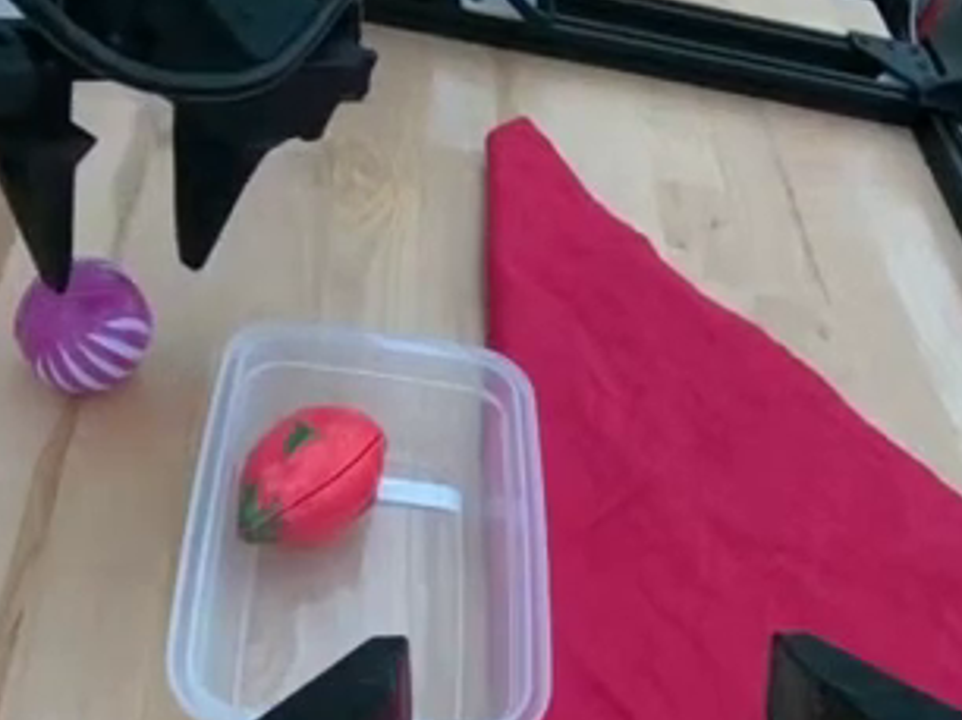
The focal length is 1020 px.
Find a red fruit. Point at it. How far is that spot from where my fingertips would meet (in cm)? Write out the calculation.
Where the fingertips would meet: at (586, 677), depth ≈ 10.9 cm
Red fruit: at (319, 451), depth ≈ 37.0 cm
Forward = object depth - fingertip depth = 37.0 - 10.9 = 26.1 cm
Right of the fingertips ≈ -7.2 cm
Down from the fingertips ≈ -3.8 cm
Distance = sqrt(forward^2 + right^2 + down^2) = sqrt(26.1^2 + (-7.2)^2 + (-3.8)^2) = 27.3 cm
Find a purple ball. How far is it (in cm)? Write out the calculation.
Pixel: (83, 325)
Opposite edges: (25, 357), (143, 298)
Span in pixels = sqrt((143 - 25)^2 + (357 - 298)^2) = 132 px
True span ≈ 5.3 cm
Depth = focal length * true span / span in pixels = 1020 * 5.3 / 132 = 41.0 cm
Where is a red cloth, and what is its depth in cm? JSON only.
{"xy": [746, 517], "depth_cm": 45.7}
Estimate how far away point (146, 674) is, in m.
0.356
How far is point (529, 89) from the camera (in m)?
0.636
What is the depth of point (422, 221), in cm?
53.6
